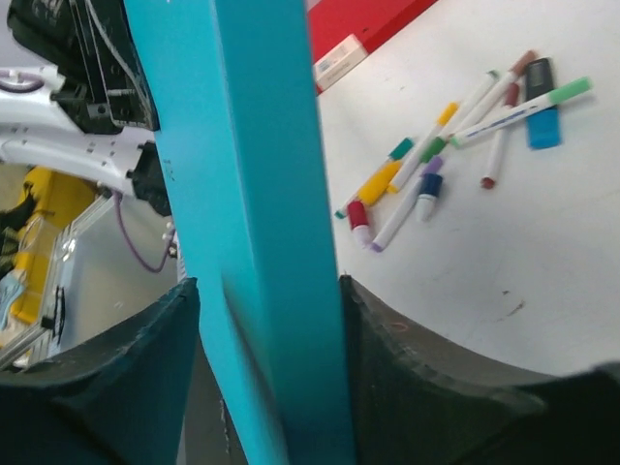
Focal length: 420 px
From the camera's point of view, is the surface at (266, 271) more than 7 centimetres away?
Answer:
Yep
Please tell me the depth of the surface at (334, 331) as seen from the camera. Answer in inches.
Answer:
Looks like 4.3 inches.
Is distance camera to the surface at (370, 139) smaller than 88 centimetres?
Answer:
Yep
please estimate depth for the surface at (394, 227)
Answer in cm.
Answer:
I'd estimate 45.2 centimetres.
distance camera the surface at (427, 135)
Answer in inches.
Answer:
18.9 inches or so.
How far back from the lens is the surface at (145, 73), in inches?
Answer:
9.8 inches, roughly.
